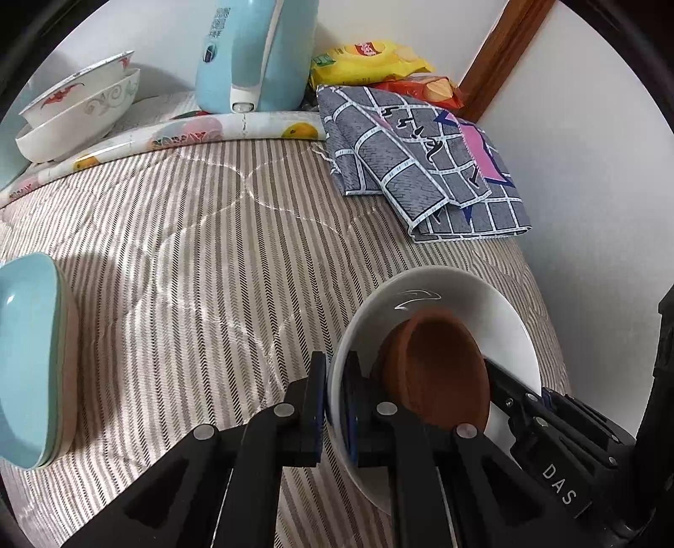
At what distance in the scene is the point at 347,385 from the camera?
3.64 inches

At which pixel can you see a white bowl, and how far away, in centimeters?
(497,307), 13.4 centimeters

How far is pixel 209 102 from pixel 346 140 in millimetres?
172

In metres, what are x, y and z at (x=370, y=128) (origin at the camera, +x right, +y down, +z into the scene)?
(0.032, -0.139, 0.187)

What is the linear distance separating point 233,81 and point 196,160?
92 mm

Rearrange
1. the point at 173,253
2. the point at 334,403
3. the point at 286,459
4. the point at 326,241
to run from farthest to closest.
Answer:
the point at 326,241 → the point at 173,253 → the point at 334,403 → the point at 286,459

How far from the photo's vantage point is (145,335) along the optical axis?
13.1cm

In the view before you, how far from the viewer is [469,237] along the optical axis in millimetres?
258

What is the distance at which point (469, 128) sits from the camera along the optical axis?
26.6 cm

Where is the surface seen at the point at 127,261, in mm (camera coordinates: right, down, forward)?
(-150, -23, 144)

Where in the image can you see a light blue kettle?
(252, 55)

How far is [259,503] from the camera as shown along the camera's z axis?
4.2 cm

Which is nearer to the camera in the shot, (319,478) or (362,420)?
(362,420)

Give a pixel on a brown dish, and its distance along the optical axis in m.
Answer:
(438, 371), 0.128 m

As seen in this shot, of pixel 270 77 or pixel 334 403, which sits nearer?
pixel 334 403

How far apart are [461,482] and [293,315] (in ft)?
0.445

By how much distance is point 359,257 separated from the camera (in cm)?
20.1

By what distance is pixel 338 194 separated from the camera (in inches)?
8.94

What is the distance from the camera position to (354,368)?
0.331 ft

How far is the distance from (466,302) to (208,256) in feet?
0.563
